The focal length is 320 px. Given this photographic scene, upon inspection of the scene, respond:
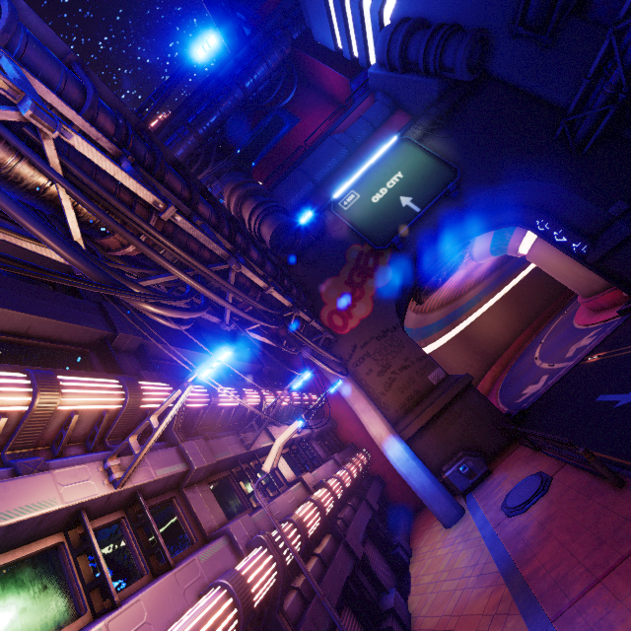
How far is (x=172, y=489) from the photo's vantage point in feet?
24.5

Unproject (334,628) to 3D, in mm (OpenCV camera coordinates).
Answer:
(504, 8209, 8273)

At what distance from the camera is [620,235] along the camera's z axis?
18.0 m

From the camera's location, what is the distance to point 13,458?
5.23m

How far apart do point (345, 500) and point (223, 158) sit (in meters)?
45.4

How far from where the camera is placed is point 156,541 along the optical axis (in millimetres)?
6465

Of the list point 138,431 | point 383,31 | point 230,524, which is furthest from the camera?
point 383,31

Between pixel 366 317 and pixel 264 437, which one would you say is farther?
pixel 366 317

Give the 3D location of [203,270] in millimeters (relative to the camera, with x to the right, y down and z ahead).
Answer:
(-2537, -1017, 7152)

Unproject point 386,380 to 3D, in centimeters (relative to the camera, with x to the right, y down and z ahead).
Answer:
(448, 405, 1978)

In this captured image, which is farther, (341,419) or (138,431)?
(341,419)

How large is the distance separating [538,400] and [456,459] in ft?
26.6

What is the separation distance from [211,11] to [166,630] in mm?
87484

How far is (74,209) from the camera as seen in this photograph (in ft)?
18.6

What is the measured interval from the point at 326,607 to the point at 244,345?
51.4 ft

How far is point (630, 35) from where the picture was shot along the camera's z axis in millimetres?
14820

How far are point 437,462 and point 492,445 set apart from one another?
3.06 m

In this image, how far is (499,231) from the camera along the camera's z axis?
26.7m

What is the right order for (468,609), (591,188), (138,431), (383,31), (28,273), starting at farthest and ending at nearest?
(383,31)
(591,188)
(468,609)
(138,431)
(28,273)

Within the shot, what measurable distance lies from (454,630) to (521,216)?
25093mm

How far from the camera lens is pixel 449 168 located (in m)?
21.5

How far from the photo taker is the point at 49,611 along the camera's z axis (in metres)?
4.48

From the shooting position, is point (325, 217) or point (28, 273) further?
point (325, 217)
